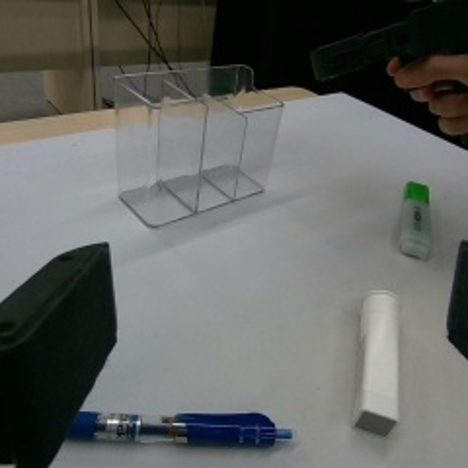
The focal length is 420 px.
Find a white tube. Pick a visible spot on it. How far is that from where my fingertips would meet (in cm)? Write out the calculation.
Where the fingertips would meet: at (285, 262), depth ~ 11.4 cm
White tube: at (379, 361), depth ~ 23.5 cm
Ahead = object depth - fingertip depth = 23.5 - 11.4 = 12.1 cm
Right of the fingertips ~ 6.3 cm
Down from the fingertips ~ 6.3 cm
Straight-line distance = sqrt(ahead**2 + right**2 + down**2) = sqrt(12.1**2 + 6.3**2 + 6.3**2) = 15.0 cm
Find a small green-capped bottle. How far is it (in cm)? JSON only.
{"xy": [416, 221], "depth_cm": 37.6}
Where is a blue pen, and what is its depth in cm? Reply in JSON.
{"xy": [176, 428], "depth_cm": 20.1}
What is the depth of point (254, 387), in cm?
23.4
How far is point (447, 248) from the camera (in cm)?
37.5
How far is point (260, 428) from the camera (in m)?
0.205
